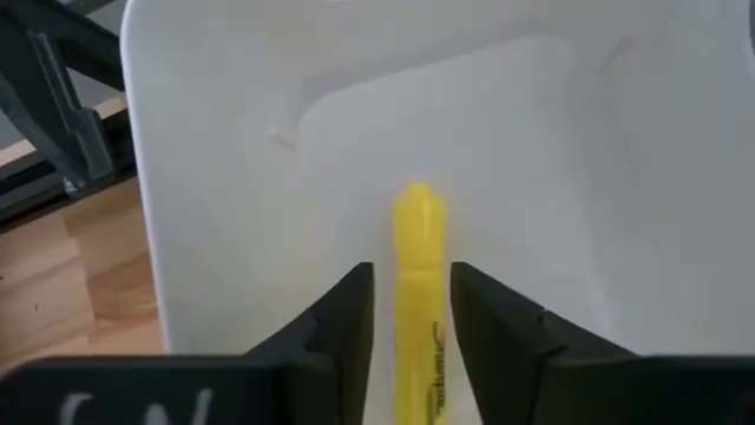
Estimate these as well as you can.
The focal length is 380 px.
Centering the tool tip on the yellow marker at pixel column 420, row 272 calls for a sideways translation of 2 mm right.
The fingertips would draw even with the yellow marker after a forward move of 7 mm.
